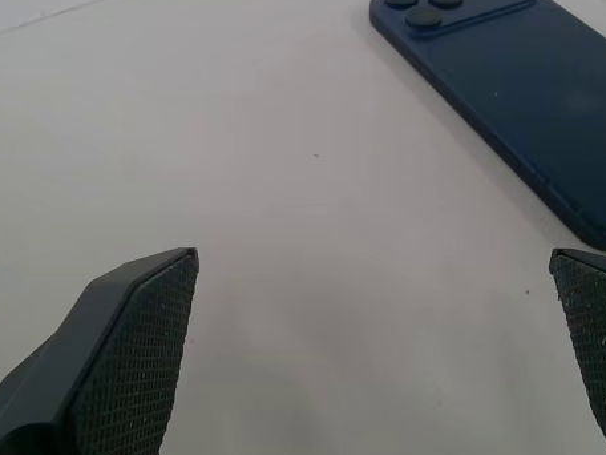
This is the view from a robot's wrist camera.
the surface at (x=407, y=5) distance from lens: 24 centimeters
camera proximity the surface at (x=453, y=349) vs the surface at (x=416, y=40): The surface at (x=453, y=349)
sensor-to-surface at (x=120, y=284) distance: 8 centimeters
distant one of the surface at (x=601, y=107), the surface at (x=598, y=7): The surface at (x=598, y=7)
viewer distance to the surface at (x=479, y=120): 19 centimeters
